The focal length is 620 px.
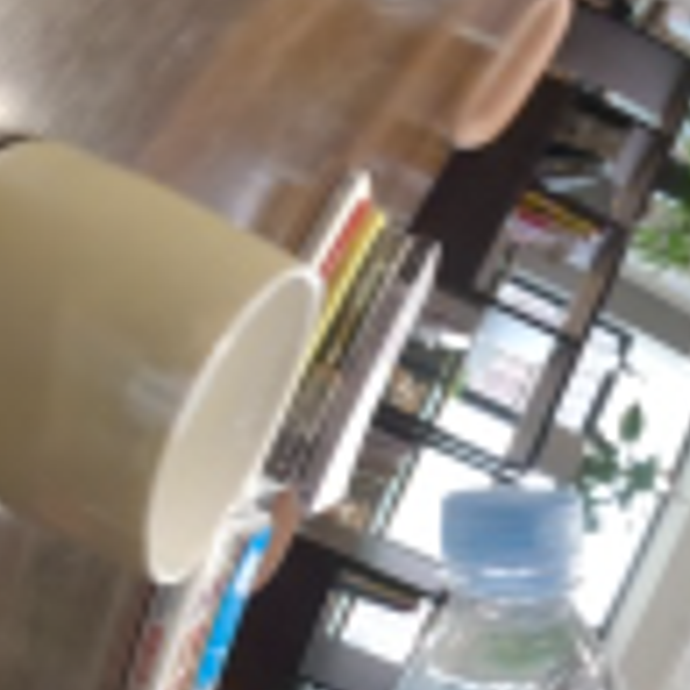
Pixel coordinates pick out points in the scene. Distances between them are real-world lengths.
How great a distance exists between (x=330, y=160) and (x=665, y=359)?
6793 millimetres

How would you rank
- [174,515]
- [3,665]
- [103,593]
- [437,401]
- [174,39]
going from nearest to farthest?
[174,515], [174,39], [3,665], [103,593], [437,401]

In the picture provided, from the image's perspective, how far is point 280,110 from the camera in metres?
0.288

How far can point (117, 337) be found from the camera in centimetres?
10.4

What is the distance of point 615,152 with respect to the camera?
1.721 metres

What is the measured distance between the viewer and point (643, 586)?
5.548 meters

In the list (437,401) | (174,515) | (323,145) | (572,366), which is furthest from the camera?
(437,401)

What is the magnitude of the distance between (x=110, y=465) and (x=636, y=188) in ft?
6.229

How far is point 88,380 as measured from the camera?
0.338 ft

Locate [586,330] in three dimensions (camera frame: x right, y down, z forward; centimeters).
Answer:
(63.9, -5.2, 158.4)

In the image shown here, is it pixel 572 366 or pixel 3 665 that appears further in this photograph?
pixel 572 366

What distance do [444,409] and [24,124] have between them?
6037 millimetres

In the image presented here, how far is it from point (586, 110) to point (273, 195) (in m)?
1.711

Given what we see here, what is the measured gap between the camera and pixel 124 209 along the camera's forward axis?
0.399 feet

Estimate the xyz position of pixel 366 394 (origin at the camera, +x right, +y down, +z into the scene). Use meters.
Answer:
(0.016, 0.039, 0.492)

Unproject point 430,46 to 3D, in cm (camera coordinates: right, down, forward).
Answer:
(5.3, -24.4, 46.0)

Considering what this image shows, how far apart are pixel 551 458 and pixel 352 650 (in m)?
0.874

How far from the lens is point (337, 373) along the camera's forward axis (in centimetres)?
47.5

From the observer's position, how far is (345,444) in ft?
1.662

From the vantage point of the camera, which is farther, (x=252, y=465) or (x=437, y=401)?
(x=437, y=401)

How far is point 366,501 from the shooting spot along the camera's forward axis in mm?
5801

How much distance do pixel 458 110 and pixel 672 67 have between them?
1600 millimetres
